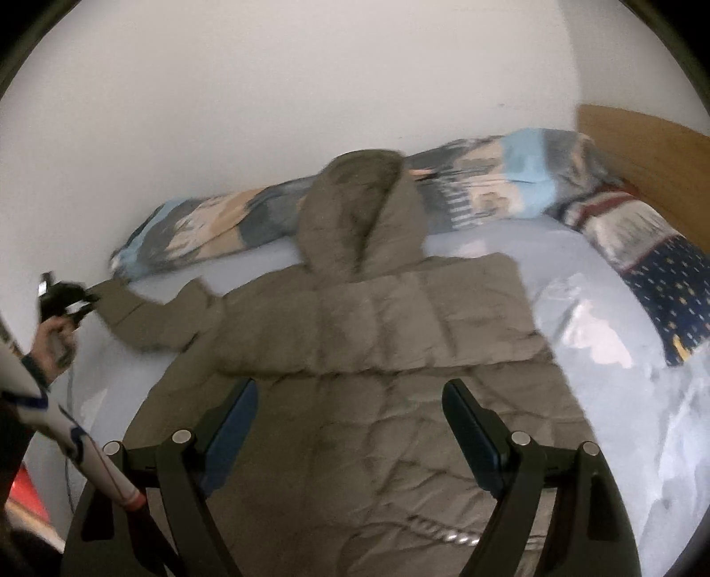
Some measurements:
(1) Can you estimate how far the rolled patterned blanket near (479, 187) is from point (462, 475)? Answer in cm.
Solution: Somewhere around 62.4 centimetres.
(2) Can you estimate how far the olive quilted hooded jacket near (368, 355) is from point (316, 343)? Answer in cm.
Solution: Somewhere around 6.2 centimetres.
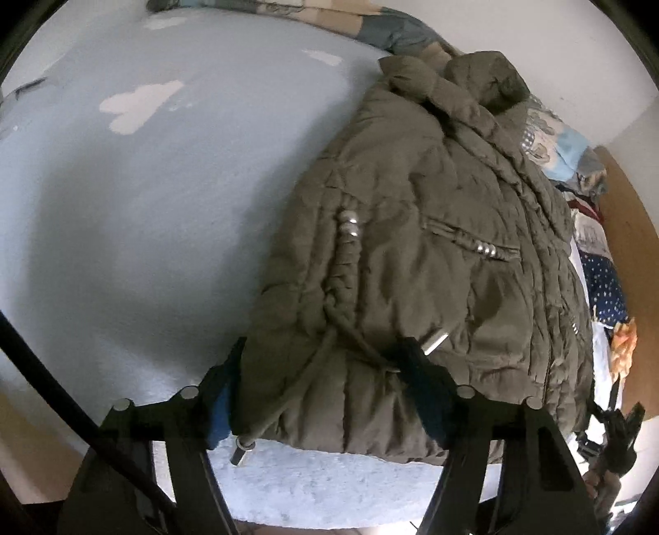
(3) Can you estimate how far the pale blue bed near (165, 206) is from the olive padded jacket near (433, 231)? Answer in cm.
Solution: Somewhere around 18.3 centimetres.
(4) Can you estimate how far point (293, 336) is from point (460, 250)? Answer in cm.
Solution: Somewhere around 13.8 centimetres.
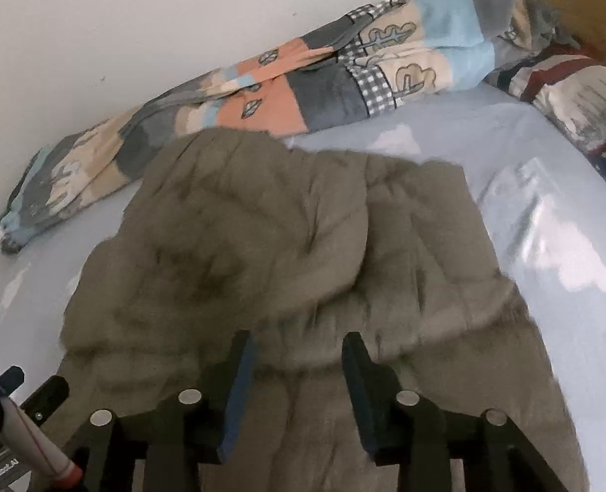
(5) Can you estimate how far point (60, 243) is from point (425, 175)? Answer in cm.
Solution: Somewhere around 79.4 centimetres.
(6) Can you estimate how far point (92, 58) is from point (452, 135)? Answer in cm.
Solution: Somewhere around 121.5 centimetres.
